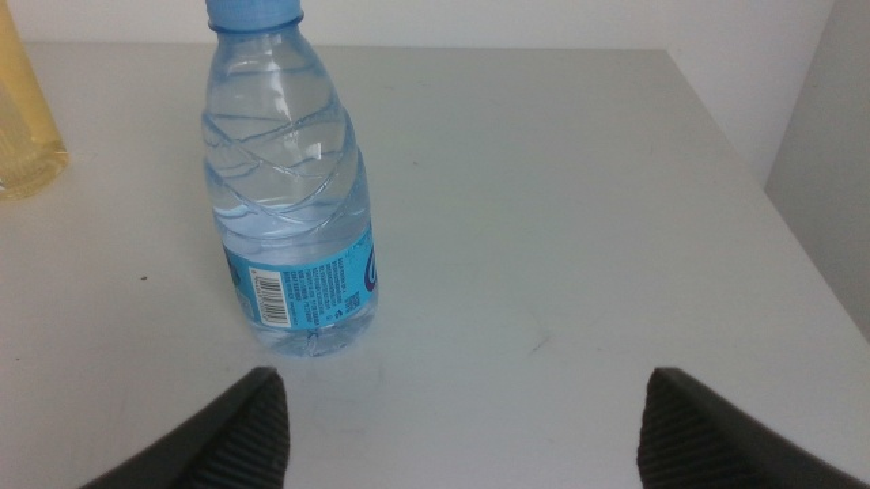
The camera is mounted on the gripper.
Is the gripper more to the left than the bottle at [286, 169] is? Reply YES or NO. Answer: NO
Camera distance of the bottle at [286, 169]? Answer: 22.7 centimetres
